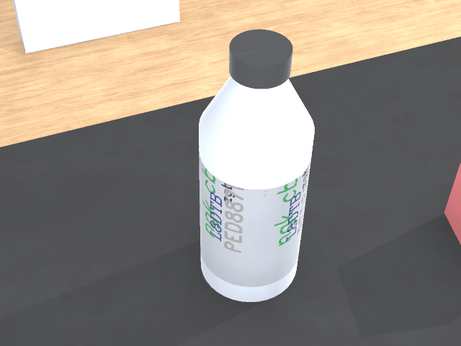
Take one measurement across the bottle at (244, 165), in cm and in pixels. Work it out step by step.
Physical span ≈ 5.8 cm
Edge pixels: (199, 165), (310, 165)
Span in pixels = 310 − 199 = 111 px
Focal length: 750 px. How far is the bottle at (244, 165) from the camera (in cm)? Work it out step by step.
Depth = focal length × physical span / span in pixels = 750 × 5.8 / 111 = 39.2 cm
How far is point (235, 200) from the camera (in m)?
0.384
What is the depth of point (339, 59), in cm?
167.4
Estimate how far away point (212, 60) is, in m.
1.663
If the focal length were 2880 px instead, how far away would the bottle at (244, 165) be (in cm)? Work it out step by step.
Depth = focal length × physical span / span in pixels = 2880 × 5.8 / 111 = 150.5 cm
